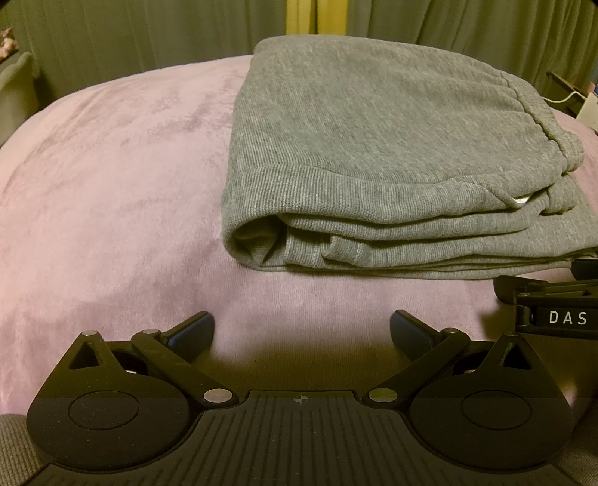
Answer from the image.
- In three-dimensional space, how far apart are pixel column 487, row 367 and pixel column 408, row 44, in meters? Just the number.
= 0.288
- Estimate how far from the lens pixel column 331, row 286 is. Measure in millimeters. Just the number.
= 153
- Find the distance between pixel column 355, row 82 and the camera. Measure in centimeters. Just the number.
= 19.0
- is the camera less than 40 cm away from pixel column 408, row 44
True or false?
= True
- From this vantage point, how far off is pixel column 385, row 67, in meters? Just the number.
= 0.202
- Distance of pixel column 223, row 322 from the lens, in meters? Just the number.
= 0.139
